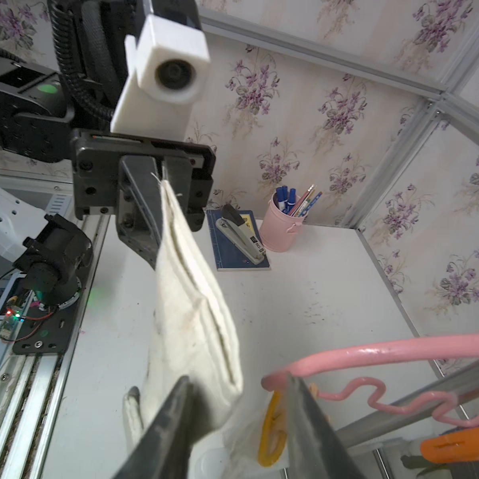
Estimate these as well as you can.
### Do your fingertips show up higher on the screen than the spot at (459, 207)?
No.

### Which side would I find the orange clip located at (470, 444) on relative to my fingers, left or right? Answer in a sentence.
Measured against the claw, the orange clip located at (470, 444) lies right.

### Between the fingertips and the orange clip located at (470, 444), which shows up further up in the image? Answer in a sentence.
The fingertips are further up in the image.

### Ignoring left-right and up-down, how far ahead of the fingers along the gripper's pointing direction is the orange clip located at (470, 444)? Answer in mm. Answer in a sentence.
Projected onto the approach axis, the distance from the fingertips to the orange clip located at (470, 444) comes to 62mm.

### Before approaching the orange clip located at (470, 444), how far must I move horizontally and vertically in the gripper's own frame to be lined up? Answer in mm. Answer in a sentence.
Aligning the claw with the orange clip located at (470, 444) in the gripper frame takes 187mm to the right and 146mm down.

